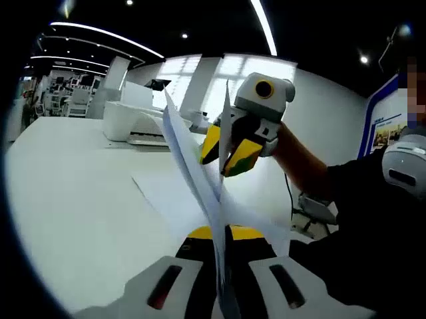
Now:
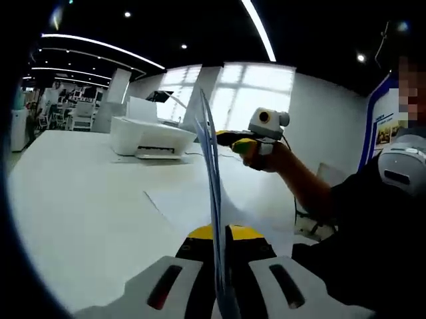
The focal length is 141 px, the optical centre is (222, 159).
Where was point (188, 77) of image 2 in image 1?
[186, 67]
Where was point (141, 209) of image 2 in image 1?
[128, 198]
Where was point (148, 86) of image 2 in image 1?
[146, 74]
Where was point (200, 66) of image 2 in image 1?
[199, 56]
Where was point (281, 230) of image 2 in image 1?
[278, 226]
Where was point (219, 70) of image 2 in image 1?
[218, 61]
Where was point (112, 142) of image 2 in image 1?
[105, 127]
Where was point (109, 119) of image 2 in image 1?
[104, 105]
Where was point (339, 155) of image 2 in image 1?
[335, 154]
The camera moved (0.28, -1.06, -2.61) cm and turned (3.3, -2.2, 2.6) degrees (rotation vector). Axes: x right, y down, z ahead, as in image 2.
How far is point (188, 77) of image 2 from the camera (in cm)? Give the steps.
Match in image 1: (186, 67)
Lens distortion: too large to triangulate
Depth ≈ 336.8 cm
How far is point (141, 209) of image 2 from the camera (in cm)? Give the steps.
Match in image 1: (128, 198)
Lens distortion: too large to triangulate
Depth ≈ 23.9 cm
